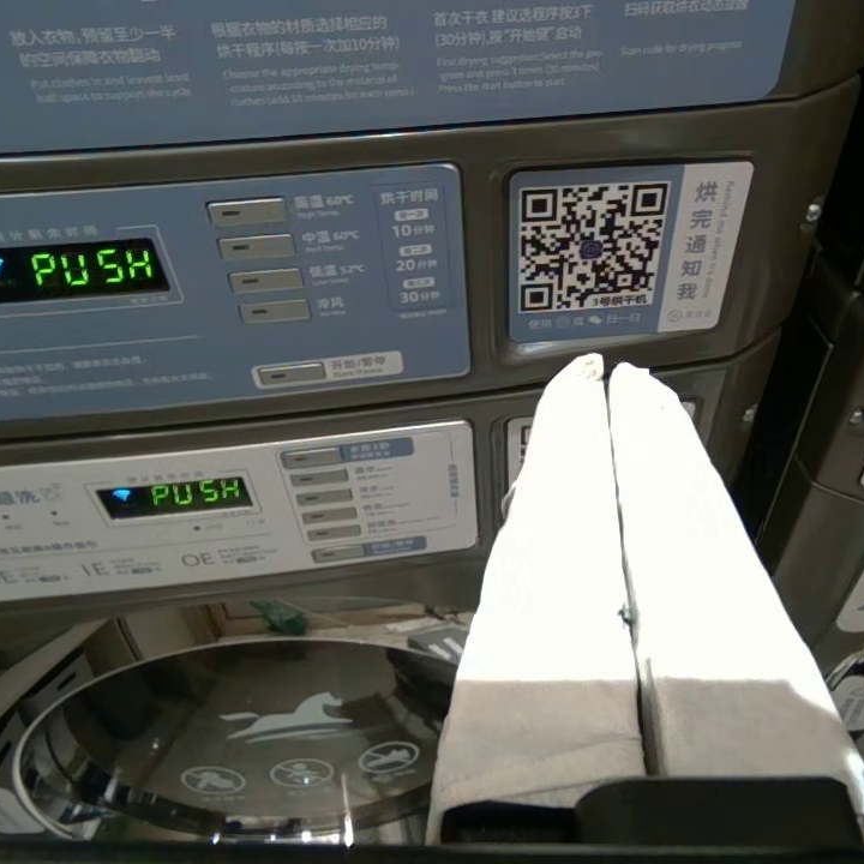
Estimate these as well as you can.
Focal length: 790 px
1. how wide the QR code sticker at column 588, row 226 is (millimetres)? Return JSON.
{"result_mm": 62}
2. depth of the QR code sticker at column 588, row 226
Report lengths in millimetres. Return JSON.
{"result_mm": 329}
